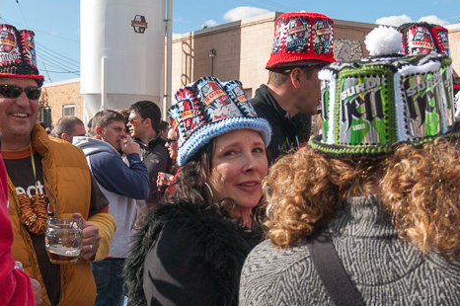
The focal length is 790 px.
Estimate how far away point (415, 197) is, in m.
1.157
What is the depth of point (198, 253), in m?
1.603
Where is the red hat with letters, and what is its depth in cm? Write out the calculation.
Location: (301, 40)
Edge pixels: (270, 52), (333, 30)
Apparent size = √((333 − 270)² + (52 − 30)²) = 67 px
True size ≈ 21.9 cm
Distance = focal length × true size ÷ apparent size = 790 × 21.9 ÷ 67 = 258.2 cm
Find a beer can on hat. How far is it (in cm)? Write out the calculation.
Location: (361, 109)
Edge pixels: (361, 72), (361, 144)
Apparent size = 144 − 72 = 72 px
True size ≈ 11.4 cm
Distance = focal length × true size ÷ apparent size = 790 × 11.4 ÷ 72 = 125.1 cm
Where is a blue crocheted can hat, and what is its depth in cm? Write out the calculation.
Location: (212, 114)
Edge pixels: (171, 122), (252, 107)
Apparent size = √((252 − 171)² + (122 − 107)²) = 82 px
True size ≈ 19.5 cm
Distance = focal length × true size ÷ apparent size = 790 × 19.5 ÷ 82 = 187.9 cm
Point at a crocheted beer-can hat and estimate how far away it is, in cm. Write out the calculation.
Location: (386, 100)
Edge pixels: (323, 116), (450, 82)
Apparent size = √((450 − 323)² + (116 − 82)²) = 131 px
True size ≈ 20.8 cm
Distance = focal length × true size ÷ apparent size = 790 × 20.8 ÷ 131 = 125.4 cm
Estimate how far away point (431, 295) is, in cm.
114.6
